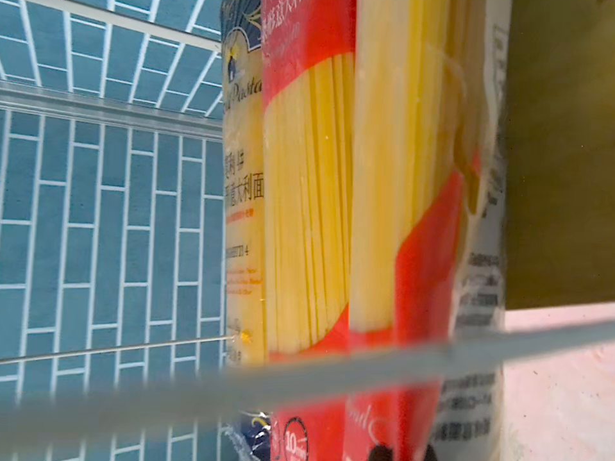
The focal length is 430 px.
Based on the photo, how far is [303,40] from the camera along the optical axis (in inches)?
7.24

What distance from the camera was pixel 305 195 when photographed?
0.604 feet

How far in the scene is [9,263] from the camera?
2.497 feet

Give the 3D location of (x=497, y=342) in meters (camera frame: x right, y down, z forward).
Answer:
(0.046, 0.025, 0.097)

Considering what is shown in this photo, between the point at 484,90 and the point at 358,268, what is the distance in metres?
0.052

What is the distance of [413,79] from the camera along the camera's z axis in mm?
98

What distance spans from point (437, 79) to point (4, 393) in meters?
0.830

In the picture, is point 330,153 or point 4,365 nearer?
point 330,153

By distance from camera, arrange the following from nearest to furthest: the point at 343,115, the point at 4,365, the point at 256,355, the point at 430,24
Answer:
the point at 430,24, the point at 343,115, the point at 256,355, the point at 4,365

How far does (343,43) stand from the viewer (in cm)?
16.4

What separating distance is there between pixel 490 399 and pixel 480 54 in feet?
0.252

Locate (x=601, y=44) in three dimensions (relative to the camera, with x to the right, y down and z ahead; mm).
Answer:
(79, -47, 101)

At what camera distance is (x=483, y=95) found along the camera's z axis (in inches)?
3.86

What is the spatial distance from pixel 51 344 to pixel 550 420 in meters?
0.740

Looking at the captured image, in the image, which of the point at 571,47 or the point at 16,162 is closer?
the point at 571,47

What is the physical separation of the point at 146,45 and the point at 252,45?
42.9 centimetres

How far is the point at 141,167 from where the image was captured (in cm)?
84.8

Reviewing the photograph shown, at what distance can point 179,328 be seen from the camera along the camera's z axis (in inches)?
33.24

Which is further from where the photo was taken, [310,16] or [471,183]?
[310,16]

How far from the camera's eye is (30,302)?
765 millimetres

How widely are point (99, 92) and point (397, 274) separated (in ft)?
2.612

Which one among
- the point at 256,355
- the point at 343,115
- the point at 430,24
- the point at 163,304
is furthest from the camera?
the point at 163,304

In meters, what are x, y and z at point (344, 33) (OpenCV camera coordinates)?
(0.015, -0.070, 0.163)
